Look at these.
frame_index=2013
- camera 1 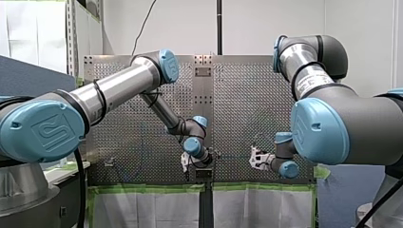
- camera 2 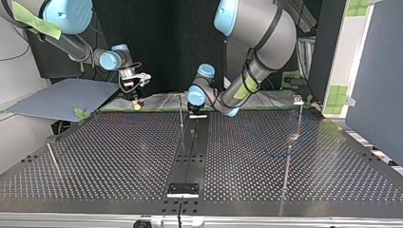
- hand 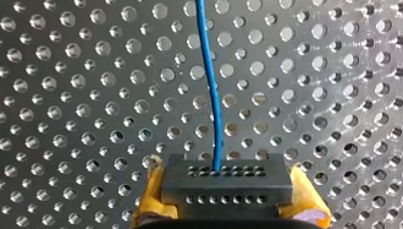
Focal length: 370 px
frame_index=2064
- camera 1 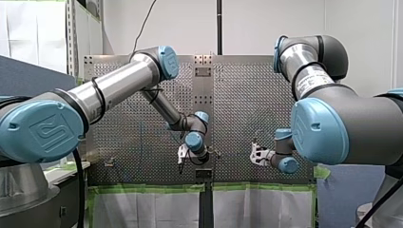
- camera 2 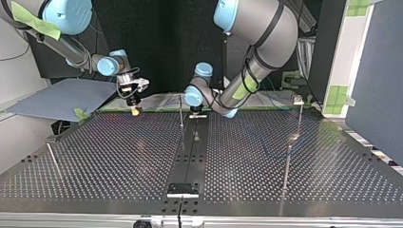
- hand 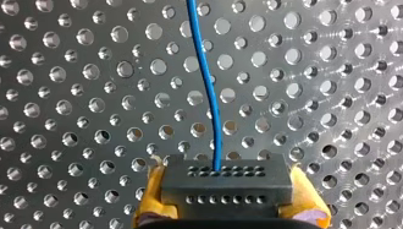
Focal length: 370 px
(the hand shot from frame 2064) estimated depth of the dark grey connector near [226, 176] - 12.3 cm
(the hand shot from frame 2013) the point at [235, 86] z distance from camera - 24.5 cm
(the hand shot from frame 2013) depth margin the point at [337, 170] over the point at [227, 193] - 13.6 cm
